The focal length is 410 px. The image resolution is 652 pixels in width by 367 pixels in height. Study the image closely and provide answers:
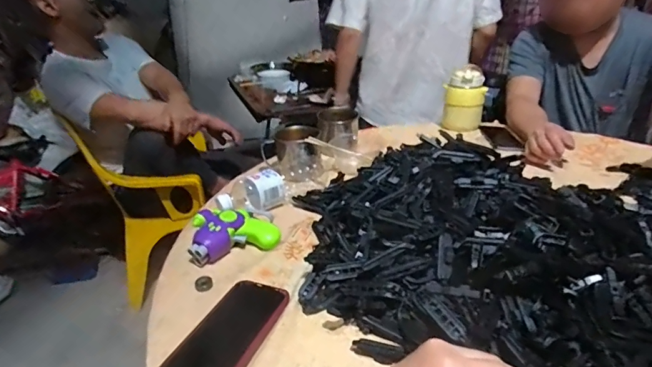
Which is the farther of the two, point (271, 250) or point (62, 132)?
point (62, 132)

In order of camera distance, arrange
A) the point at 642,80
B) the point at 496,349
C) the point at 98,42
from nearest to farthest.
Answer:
the point at 496,349
the point at 642,80
the point at 98,42

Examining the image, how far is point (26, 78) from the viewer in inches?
71.43

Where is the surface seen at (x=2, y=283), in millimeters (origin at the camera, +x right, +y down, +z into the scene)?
(-1194, 370, 1512)

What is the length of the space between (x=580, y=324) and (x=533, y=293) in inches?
1.99

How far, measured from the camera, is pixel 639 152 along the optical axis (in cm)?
89.7

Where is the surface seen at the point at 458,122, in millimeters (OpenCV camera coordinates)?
(334, -155, 1030)

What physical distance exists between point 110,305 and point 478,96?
1421mm

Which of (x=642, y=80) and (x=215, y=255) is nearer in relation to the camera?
(x=215, y=255)

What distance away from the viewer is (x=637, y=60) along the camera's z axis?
101.8 centimetres

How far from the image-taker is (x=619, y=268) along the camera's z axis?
1.428 ft

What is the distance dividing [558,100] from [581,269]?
2.863ft

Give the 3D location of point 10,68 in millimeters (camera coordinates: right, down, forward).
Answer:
(-1346, -492, 1748)

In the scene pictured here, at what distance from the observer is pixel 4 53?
5.763 feet

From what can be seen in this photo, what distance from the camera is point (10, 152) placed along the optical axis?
5.205ft

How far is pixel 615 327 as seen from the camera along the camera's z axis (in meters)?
0.407

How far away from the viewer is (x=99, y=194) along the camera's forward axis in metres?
1.698

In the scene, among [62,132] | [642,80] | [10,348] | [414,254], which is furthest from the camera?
[62,132]

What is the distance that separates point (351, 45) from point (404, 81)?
0.198 m

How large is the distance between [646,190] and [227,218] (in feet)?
2.328

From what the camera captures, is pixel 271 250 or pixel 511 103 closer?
pixel 271 250

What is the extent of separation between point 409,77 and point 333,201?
68.4cm

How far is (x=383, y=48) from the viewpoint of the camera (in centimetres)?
123.7
